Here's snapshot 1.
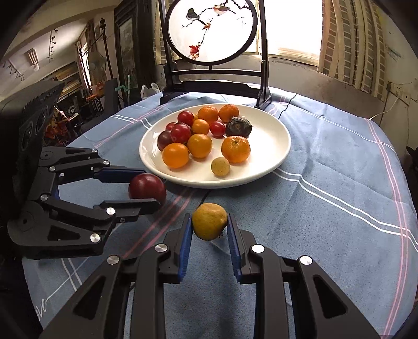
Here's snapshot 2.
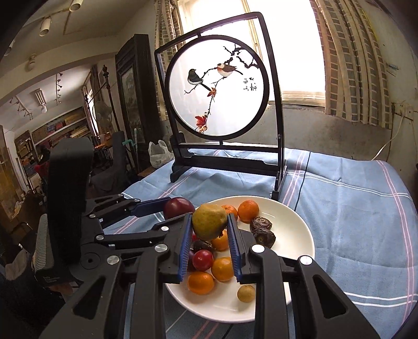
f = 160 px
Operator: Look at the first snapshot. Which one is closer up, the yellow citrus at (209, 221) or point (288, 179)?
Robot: The yellow citrus at (209, 221).
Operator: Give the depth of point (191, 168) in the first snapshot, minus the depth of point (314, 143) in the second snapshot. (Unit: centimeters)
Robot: -63.2 cm.
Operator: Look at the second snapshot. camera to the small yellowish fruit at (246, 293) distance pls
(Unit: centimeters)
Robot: 16.7 cm.
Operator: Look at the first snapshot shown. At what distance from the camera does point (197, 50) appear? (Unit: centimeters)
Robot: 38.1 cm.
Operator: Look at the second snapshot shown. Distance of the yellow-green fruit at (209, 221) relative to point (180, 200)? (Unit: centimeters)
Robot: 8.7 cm.
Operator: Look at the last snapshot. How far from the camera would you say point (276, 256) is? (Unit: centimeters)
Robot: 7.0 cm.
